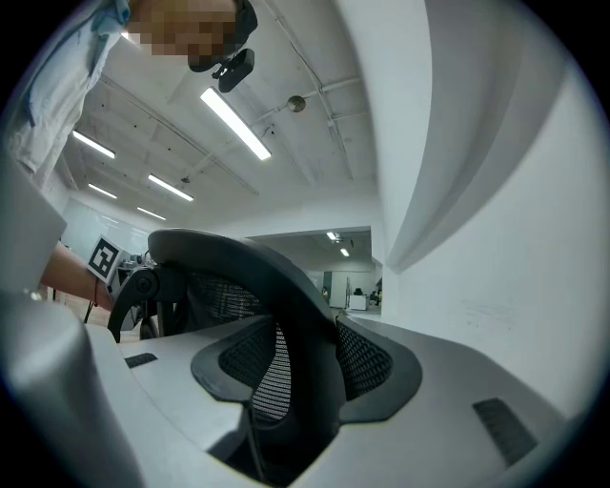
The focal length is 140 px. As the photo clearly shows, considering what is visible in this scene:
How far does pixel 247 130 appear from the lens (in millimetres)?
1484

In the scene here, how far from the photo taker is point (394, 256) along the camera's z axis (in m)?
1.346

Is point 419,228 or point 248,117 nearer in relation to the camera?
point 419,228

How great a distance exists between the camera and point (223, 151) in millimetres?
2408

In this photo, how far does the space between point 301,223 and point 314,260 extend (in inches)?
154.46

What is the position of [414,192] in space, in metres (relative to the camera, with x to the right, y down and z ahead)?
(0.420, -0.206, 0.471)

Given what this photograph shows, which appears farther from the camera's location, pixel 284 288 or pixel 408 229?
pixel 408 229

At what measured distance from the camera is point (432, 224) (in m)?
0.635

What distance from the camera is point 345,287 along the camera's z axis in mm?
6248

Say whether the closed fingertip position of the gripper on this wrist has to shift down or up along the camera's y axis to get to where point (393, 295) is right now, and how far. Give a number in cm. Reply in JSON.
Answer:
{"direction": "down", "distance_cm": 62.2}

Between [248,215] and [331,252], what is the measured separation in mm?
3933

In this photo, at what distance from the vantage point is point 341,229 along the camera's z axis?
2497 mm

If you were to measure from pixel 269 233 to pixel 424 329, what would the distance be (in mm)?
3050

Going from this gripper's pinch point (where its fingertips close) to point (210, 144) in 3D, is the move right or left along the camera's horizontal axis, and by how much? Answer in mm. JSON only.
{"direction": "left", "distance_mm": 1908}

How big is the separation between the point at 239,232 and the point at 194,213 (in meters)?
3.938

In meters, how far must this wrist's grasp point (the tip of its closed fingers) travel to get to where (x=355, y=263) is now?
6.493

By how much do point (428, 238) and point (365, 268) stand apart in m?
5.668

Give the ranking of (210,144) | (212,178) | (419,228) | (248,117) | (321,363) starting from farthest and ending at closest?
(212,178), (210,144), (248,117), (419,228), (321,363)

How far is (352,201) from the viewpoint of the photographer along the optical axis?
8.234 ft

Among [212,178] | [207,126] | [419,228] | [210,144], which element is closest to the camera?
[419,228]

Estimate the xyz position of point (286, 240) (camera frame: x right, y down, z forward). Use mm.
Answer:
(-937, -185, 6655)

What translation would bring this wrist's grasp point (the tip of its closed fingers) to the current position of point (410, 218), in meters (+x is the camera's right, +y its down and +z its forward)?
(0.545, -0.188, 0.544)

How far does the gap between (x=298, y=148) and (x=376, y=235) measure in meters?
1.953

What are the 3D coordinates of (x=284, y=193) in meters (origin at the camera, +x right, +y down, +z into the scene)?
(-0.532, -1.223, 3.352)

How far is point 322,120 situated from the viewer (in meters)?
1.685

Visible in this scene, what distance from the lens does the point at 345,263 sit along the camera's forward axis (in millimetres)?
6318

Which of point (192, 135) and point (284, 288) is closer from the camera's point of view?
point (284, 288)
